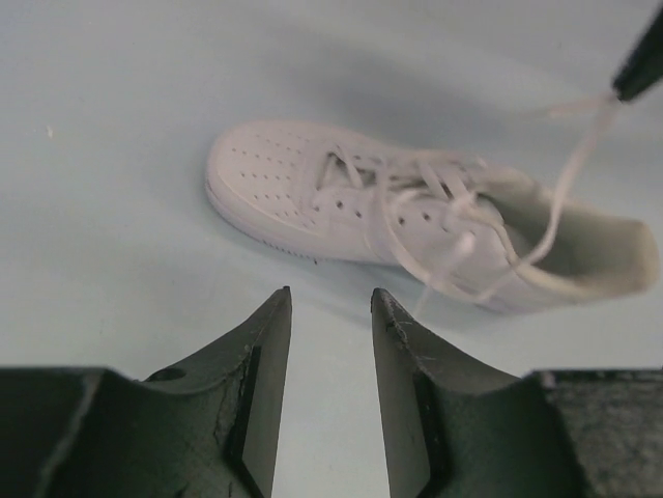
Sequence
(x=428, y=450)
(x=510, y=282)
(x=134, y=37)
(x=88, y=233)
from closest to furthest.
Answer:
(x=428, y=450) → (x=510, y=282) → (x=88, y=233) → (x=134, y=37)

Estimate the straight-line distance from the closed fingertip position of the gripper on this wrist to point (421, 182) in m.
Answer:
0.12

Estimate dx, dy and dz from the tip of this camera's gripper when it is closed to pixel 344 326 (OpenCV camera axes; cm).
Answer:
(0.9, 3.8, 15.7)

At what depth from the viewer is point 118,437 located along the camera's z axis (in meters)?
0.04

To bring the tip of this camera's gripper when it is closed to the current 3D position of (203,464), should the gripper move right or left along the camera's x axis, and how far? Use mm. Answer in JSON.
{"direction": "left", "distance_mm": 18}

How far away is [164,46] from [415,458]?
0.35 metres

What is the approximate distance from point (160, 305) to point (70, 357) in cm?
6.7

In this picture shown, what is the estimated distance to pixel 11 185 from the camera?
0.29 meters

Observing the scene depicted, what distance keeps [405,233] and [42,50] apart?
306 mm

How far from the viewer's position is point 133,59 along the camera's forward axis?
31.4 cm

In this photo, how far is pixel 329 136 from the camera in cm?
26.5

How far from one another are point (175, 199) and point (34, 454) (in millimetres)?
293

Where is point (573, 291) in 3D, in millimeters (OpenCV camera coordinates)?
(140, 23, 236)

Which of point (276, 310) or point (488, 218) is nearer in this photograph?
point (276, 310)

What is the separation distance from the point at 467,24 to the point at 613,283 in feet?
0.88

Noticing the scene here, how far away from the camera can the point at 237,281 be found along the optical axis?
0.30 m

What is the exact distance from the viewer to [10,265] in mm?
277

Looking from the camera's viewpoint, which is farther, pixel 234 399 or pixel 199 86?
pixel 199 86

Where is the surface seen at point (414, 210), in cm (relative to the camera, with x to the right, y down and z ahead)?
(4.5, -2.4, 22.7)

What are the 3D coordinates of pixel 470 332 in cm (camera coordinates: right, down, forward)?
(10.8, 6.4, 32.1)

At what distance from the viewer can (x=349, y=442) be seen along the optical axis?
29.4 centimetres

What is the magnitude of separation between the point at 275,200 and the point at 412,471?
0.657 feet

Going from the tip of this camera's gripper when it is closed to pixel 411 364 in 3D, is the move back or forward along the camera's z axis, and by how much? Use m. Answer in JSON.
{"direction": "back", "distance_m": 0.068}

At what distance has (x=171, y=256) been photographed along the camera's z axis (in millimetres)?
295

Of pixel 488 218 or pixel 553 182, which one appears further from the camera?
pixel 553 182

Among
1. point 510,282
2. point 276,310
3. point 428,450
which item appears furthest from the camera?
point 510,282

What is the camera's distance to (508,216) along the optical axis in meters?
0.28
